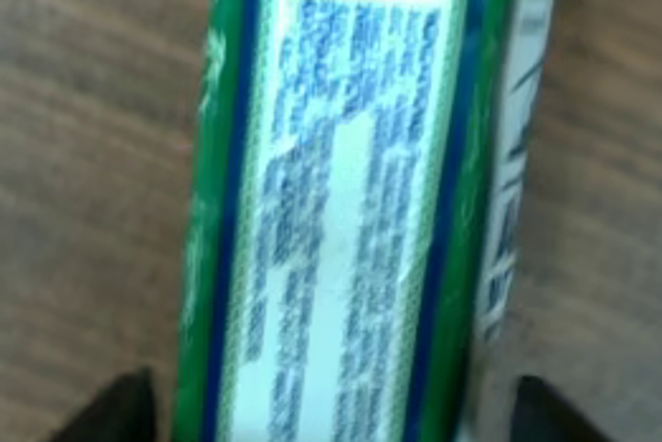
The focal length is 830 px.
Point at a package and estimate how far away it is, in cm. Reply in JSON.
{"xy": [381, 3], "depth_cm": 6.9}
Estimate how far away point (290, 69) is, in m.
0.070
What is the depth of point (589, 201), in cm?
10.6
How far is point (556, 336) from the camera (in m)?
0.110
